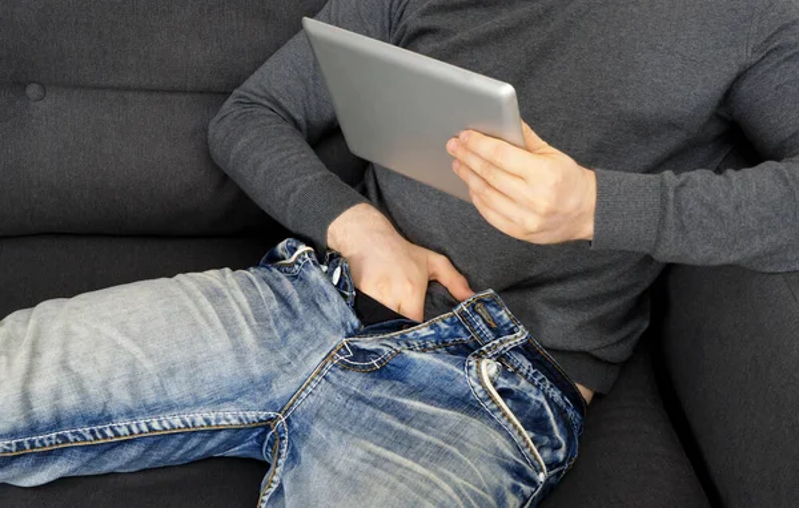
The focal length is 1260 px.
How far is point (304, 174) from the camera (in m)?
1.404
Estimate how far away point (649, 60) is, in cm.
129.5
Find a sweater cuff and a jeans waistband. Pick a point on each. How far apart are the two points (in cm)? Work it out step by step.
Sweater cuff: pixel (626, 212), depth ≈ 119.8 cm
Jeans waistband: pixel (462, 322), depth ≈ 127.3 cm
Difference in the image plane ≈ 18.7 cm
Depth difference = 127.3 - 119.8 = 7.5 cm
Distance = √(difference in the image plane² + depth difference²) = √(18.7² + 7.5²) = 20.1 cm
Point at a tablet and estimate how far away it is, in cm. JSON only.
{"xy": [409, 105], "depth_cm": 120.1}
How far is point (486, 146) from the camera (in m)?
1.152
